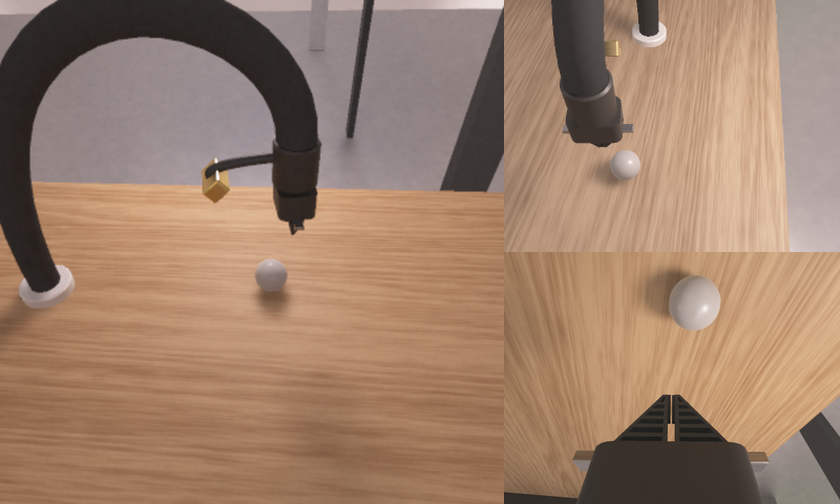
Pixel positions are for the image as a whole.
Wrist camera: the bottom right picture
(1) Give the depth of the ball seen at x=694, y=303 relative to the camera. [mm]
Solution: 175 mm
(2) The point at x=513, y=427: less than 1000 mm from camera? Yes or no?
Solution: yes
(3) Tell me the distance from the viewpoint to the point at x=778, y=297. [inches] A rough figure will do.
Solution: 9 in
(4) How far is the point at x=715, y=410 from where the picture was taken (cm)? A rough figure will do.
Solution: 36 cm
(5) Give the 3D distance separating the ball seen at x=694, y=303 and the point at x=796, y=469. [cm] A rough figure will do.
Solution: 245 cm
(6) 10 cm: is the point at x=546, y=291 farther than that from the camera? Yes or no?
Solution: yes
